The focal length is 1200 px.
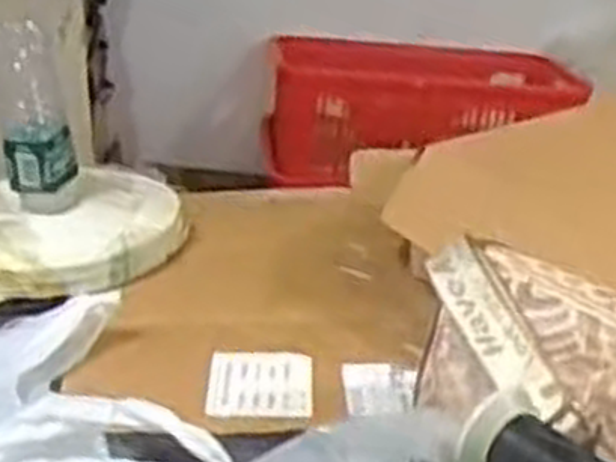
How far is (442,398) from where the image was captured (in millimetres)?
790

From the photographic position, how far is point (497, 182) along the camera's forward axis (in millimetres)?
1006

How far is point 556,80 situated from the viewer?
2.612 m

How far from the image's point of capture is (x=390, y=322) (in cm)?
100.6

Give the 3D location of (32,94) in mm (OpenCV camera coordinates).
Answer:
(-251, -124, 1083)

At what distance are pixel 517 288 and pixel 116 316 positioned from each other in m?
0.333

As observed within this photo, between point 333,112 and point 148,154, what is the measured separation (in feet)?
1.576

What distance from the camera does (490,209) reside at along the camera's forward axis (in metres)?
0.983

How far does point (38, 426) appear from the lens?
71.5 cm

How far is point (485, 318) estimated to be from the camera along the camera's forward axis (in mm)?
771

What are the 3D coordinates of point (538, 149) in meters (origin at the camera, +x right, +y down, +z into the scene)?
(0.194, -0.068, 1.050)

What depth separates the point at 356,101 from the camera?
241.1 centimetres

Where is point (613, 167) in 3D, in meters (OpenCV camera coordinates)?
(0.254, -0.051, 1.038)

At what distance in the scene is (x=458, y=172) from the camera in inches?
39.54
